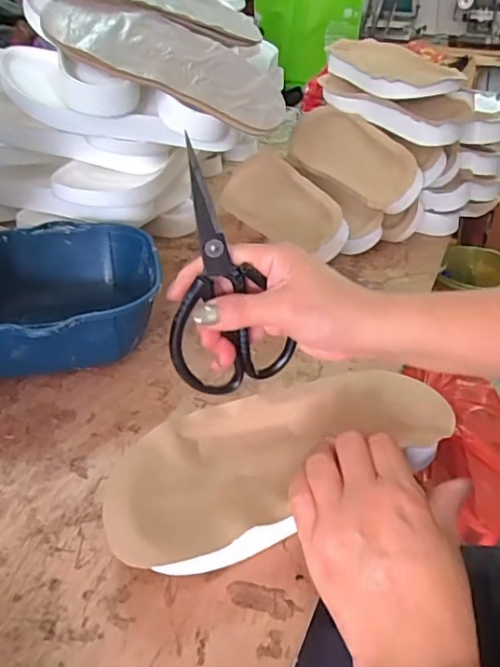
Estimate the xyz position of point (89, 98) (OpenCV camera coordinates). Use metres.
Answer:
(-0.154, -0.227, 0.499)

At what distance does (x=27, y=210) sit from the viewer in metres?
0.621

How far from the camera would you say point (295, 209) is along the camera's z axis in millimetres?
659

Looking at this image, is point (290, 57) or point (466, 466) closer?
point (466, 466)

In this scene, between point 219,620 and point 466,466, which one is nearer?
point 219,620

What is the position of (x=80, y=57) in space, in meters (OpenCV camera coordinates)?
(-0.158, -0.258, 0.481)

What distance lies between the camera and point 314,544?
298mm

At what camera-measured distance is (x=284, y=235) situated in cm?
66.1

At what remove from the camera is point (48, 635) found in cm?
29.6

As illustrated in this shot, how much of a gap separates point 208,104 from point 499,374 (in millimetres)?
352

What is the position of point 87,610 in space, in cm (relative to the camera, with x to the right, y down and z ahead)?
(-8.9, 15.3, 30.7)

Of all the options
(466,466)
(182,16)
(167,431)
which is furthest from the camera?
(466,466)

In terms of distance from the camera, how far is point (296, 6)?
50.52 inches

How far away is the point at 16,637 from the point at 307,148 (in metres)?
0.653

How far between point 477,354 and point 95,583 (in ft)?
0.903

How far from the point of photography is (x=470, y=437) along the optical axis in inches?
40.91

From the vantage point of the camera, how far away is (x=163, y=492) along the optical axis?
0.332 metres

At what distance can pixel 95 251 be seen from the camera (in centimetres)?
56.0

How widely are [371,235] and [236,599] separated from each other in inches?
18.30

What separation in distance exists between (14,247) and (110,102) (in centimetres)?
17.6

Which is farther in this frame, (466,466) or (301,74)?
(301,74)

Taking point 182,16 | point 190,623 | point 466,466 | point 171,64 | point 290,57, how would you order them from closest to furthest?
point 190,623
point 171,64
point 182,16
point 466,466
point 290,57

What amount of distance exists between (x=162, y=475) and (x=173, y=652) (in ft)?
0.312
